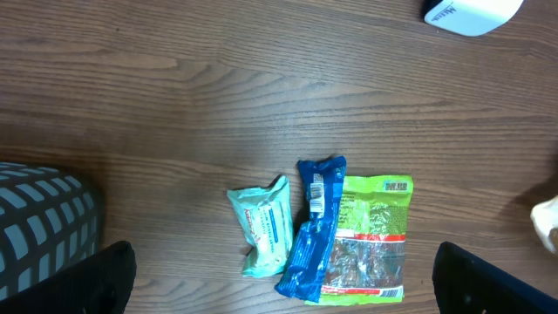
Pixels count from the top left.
<question>how far forward along the tool axis is the snack bag at pixel [260, 204] relative to the finger tips
I need it in cm.</question>
<answer>21.1 cm</answer>
<question>Tell me which way, left or right, the TCP should go for the barcode label at pixel [388, 292].</question>
<answer>Right</answer>
<question>Homework: in the wrist camera image, how far above or below the gripper axis is the barcode label at pixel [388, 292] (cm)?</question>
<answer>26.6 cm down</answer>
<question>What lateral offset separates the blue packet at pixel [323, 174] from the gripper's fingertips (cm)?</question>
<answer>5.3 cm to the right</answer>
<question>How much approach distance remains between the fingertips and the barcode label at pixel [388, 292] (cm)?</question>
<answer>19.7 cm</answer>
<question>From the tips of the fingers, how far forward along the approach axis is the blue packet at pixel [323, 174] (cm)?</question>
<answer>23.7 cm</answer>
